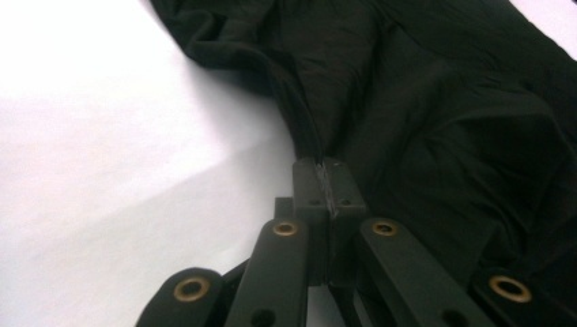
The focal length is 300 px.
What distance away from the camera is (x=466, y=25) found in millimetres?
242

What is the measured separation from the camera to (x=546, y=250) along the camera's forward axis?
143mm

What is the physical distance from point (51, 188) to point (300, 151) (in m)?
0.095

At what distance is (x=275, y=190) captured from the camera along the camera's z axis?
135mm

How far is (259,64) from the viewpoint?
14.3 centimetres

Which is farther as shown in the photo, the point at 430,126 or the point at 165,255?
the point at 430,126

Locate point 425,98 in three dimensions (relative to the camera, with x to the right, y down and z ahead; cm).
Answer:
(8.4, -4.0, 18.2)

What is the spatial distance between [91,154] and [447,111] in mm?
190

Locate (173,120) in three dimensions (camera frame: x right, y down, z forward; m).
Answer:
(-0.052, -0.020, 0.134)

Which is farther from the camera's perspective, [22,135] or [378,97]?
[378,97]

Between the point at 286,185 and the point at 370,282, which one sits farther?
the point at 286,185

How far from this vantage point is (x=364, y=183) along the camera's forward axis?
128mm

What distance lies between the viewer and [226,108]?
146 millimetres

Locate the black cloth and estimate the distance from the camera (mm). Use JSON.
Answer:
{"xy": [441, 102], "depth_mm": 185}

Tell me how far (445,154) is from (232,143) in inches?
4.59

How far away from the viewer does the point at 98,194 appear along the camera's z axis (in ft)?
0.367

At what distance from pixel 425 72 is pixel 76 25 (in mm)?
201

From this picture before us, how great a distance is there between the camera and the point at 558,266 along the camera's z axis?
13.9 centimetres
